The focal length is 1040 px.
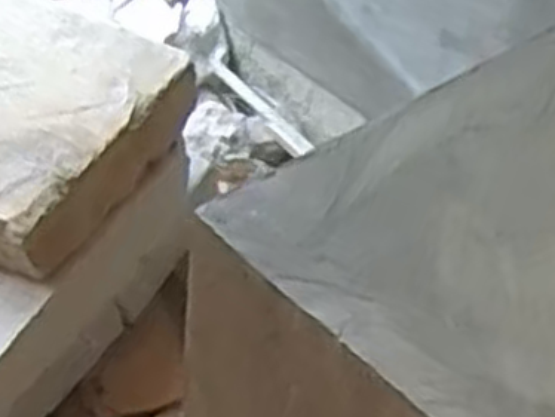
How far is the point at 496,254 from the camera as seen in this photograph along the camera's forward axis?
0.202 metres

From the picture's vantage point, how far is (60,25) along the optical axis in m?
0.839

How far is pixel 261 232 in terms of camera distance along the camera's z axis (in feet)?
0.662

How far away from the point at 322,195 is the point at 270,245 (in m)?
0.018

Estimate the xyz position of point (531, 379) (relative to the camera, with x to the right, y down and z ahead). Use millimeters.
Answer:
(43, 29, 180)

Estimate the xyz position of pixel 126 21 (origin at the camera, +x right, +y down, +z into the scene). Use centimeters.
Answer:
(-16.1, -20.0, 110.7)

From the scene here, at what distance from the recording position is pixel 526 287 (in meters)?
0.196

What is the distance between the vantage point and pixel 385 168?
8.60 inches

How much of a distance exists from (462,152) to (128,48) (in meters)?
0.630

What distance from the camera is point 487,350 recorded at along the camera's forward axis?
18.4 cm

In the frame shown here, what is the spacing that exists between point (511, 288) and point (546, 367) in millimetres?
19

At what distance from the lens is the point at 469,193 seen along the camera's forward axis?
21.5 centimetres

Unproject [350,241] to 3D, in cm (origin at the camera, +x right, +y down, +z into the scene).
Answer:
(1.4, 0.6, 20.1)

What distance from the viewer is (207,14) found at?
1.137m

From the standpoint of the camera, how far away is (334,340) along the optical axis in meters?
0.186

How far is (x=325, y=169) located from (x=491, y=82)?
0.172ft

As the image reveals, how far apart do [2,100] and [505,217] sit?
0.620m
